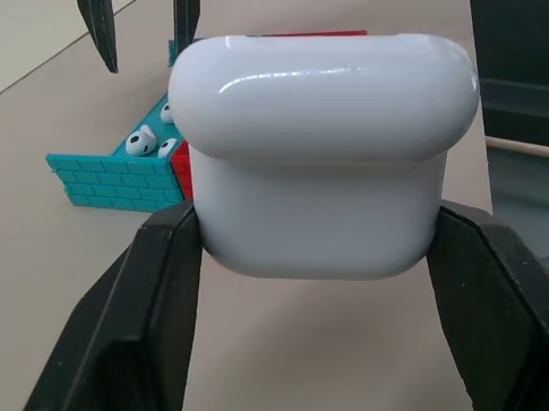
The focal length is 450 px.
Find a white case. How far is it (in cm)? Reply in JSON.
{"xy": [320, 137], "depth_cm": 7.1}
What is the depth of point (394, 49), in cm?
7.0
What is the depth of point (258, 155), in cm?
7.4
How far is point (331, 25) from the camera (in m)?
0.37
